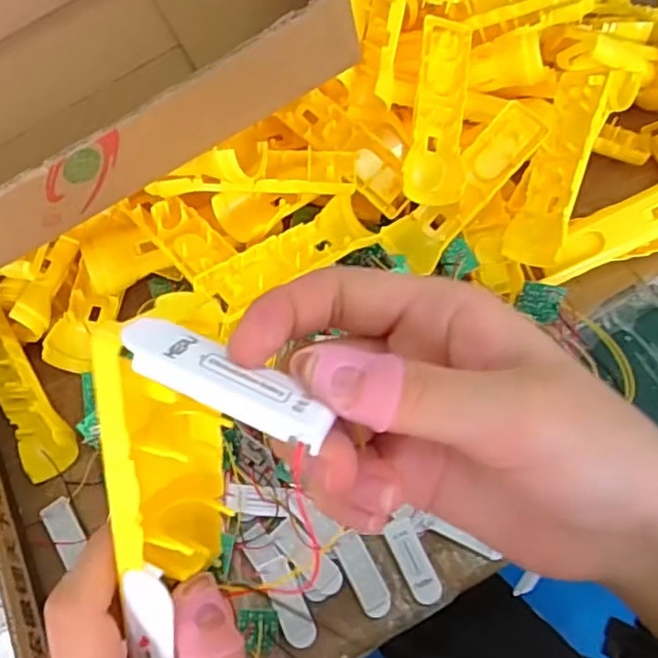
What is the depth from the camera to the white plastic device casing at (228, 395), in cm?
15.7
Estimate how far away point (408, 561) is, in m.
0.428
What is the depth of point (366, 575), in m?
0.422
